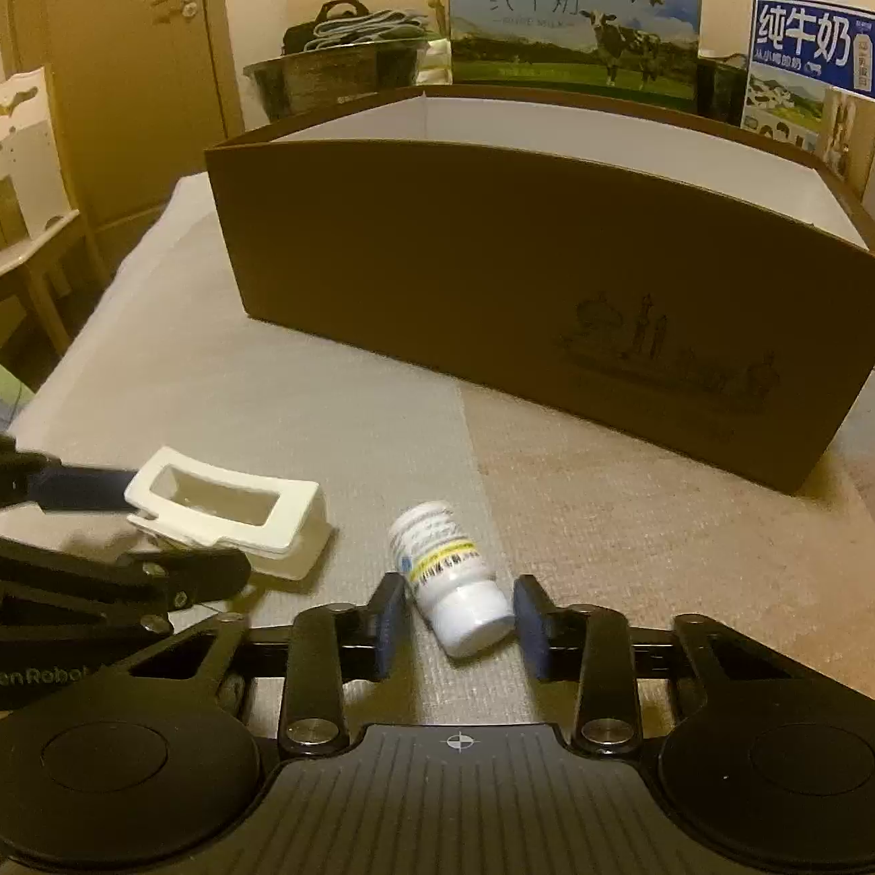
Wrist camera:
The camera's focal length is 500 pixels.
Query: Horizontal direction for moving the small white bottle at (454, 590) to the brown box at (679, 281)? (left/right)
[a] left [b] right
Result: b
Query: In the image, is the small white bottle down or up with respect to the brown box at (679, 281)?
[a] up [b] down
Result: b
